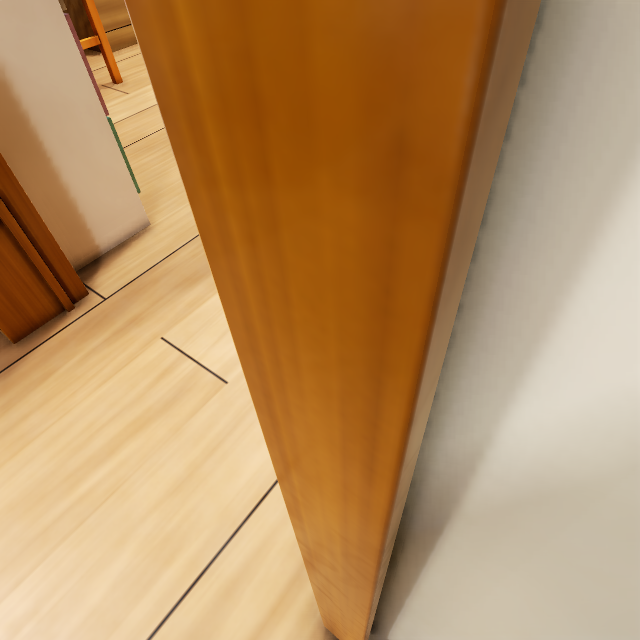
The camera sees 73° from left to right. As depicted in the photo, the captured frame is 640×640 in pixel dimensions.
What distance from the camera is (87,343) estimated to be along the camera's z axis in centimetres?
86.7

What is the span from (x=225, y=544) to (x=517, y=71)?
672 mm

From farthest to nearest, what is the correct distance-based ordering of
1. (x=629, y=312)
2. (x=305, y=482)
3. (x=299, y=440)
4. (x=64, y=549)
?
(x=64, y=549) → (x=305, y=482) → (x=299, y=440) → (x=629, y=312)

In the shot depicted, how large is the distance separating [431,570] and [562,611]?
63mm

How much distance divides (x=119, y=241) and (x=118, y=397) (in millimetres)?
468

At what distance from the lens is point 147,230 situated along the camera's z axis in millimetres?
1114

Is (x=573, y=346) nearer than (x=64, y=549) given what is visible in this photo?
Yes

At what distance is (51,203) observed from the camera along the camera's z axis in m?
0.908

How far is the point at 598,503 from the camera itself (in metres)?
0.091

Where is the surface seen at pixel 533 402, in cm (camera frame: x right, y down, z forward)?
(4.1, 1.6, 8.4)

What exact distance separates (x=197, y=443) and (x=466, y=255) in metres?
0.715

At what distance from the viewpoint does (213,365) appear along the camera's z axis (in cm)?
81.4

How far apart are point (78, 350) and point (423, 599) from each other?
32.65 inches

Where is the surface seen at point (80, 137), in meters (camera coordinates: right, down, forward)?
(-0.497, -0.379, 0.898)

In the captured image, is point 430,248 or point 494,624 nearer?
point 430,248

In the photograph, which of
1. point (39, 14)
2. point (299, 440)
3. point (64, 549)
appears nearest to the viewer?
point (299, 440)

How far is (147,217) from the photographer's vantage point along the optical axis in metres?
1.112

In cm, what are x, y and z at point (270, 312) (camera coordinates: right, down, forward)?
(-1.1, -0.2, 9.4)

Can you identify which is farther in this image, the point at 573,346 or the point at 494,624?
the point at 494,624

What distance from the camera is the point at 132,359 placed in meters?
0.834

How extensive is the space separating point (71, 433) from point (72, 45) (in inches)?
28.24

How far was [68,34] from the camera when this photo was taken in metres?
0.805

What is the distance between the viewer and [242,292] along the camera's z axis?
0.097m
